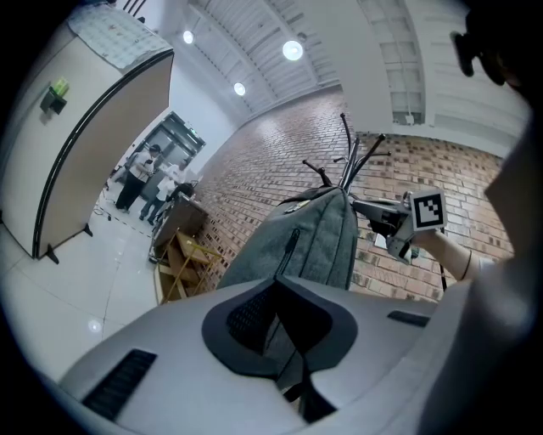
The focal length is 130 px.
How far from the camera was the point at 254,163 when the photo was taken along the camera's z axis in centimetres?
183.1

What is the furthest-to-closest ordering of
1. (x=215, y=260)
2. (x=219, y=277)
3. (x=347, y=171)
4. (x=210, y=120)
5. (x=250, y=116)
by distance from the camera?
(x=250, y=116), (x=210, y=120), (x=215, y=260), (x=219, y=277), (x=347, y=171)

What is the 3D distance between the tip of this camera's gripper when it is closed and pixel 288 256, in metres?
0.10

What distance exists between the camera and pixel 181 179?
2450 millimetres

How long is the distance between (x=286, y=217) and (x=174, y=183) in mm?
3040

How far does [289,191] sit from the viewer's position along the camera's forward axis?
3.656ft

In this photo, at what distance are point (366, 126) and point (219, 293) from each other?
1.54 meters

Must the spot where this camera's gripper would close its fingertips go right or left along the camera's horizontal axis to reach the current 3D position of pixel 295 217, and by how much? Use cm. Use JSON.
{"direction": "right", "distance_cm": 3.7}

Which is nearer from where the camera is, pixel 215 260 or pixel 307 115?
pixel 215 260

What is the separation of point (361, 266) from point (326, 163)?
0.88m

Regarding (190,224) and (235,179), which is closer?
(190,224)

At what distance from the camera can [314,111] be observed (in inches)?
69.85

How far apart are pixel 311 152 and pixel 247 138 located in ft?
7.74

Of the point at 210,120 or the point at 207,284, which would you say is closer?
the point at 207,284

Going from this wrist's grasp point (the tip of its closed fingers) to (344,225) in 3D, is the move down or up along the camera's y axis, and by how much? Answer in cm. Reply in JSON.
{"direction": "up", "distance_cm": 3.8}

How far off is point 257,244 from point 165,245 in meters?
1.88

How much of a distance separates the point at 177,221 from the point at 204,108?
421.1cm

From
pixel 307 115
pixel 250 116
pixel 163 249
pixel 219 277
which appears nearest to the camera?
pixel 219 277

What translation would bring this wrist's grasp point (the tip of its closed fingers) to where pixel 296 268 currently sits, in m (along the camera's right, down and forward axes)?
(0.029, 0.026, 0.078)

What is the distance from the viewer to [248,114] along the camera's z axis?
4.19m

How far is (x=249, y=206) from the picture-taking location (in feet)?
4.39

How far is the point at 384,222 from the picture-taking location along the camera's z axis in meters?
0.20

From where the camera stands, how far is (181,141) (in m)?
3.24

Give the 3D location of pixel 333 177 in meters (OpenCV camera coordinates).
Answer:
(0.480, -0.303, 0.922)

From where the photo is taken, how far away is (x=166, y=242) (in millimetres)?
1446

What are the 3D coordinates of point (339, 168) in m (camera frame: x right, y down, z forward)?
(0.546, -0.390, 0.933)

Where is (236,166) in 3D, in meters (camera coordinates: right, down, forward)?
(-0.648, -0.891, 2.161)
